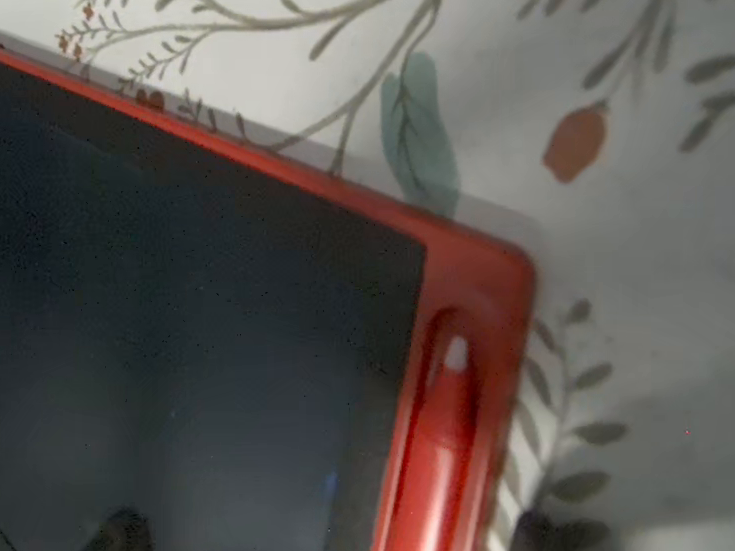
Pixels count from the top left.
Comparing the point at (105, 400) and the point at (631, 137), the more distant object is the point at (105, 400).
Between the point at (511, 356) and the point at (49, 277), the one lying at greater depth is the point at (49, 277).
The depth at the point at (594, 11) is 0.08 m.
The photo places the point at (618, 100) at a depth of 0.08 m.
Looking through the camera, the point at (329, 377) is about 0.11 m away.
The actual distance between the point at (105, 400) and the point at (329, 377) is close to 0.07 m.
